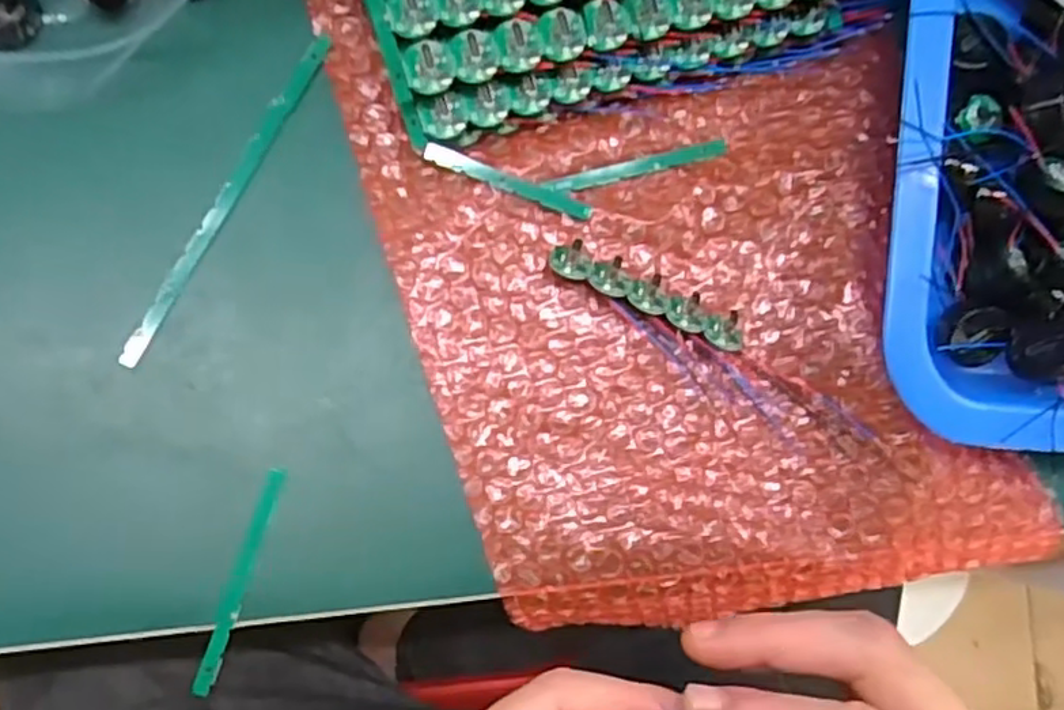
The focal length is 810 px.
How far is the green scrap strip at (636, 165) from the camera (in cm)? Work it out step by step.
Edges: (552, 188), (727, 146)
Actual span ≈ 6.0 cm
Apparent span = √((727 - 552)² + (188 - 146)²) = 180 px
Depth = focal length × actual span / apparent span = 810 × 6.0 / 180 = 27.0 cm
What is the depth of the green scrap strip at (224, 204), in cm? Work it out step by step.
Edges: (325, 36), (123, 368)
Actual span ≈ 12.3 cm
Apparent span = √((325 - 123)² + (368 - 36)²) = 389 px
Depth = focal length × actual span / apparent span = 810 × 12.3 / 389 = 25.6 cm
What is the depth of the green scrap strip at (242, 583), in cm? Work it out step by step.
Edges: (277, 469), (198, 698)
Actual span ≈ 7.5 cm
Apparent span = √((277 - 198)² + (698 - 469)²) = 242 px
Depth = focal length × actual span / apparent span = 810 × 7.5 / 242 = 25.1 cm
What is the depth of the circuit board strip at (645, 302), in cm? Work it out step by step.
Edges: (551, 251), (743, 337)
Actual span ≈ 6.9 cm
Apparent span = √((743 - 551)² + (337 - 251)²) = 210 px
Depth = focal length × actual span / apparent span = 810 × 6.9 / 210 = 26.6 cm
